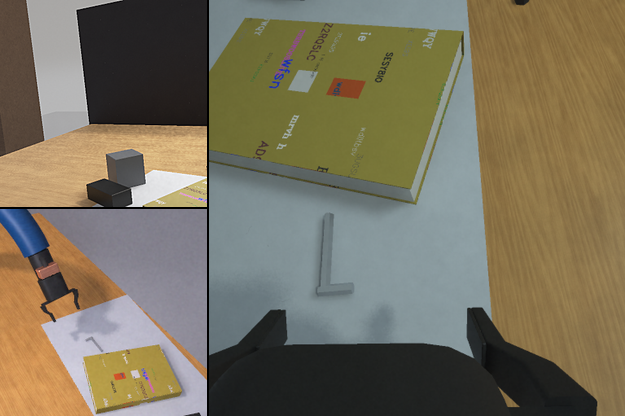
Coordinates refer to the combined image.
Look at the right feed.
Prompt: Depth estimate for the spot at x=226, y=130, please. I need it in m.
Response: It's 0.309 m away.

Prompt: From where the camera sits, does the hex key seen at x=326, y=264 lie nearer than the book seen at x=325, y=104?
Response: yes

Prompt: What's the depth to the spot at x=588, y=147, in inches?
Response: 11.0 in.

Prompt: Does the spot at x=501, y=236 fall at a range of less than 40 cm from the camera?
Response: yes

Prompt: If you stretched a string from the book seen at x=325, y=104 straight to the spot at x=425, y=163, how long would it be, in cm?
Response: Somewhere around 10.2 cm.

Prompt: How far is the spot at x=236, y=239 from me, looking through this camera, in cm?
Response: Approximately 29.2 cm.

